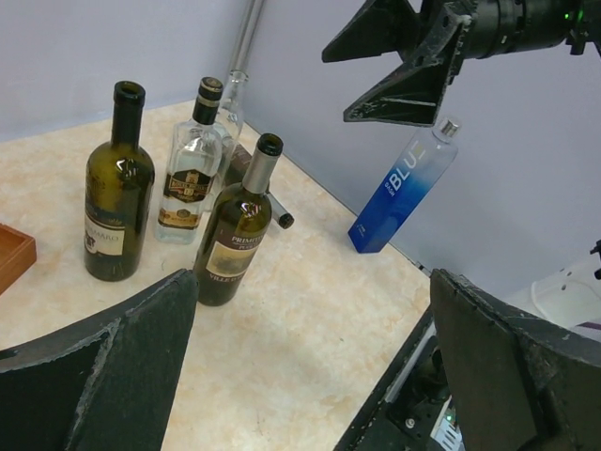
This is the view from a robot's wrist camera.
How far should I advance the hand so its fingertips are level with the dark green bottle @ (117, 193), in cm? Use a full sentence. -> Moving straight along its axis, the tool tip reaches the level of the dark green bottle @ (117, 193) after 24.2 centimetres.
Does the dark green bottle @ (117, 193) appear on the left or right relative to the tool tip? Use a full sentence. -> Aligning the TCP with the dark green bottle @ (117, 193) requires a shift to the left.
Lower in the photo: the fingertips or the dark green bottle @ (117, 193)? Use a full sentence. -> The fingertips are lower in the photo.
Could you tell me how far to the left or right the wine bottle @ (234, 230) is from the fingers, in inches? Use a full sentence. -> The TCP must translate sideways to align with the wine bottle @ (234, 230), by 3.7 inches to the left.
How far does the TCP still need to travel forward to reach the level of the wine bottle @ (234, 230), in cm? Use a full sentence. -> To be level with the wine bottle @ (234, 230), the gripper must still advance 23.4 centimetres.
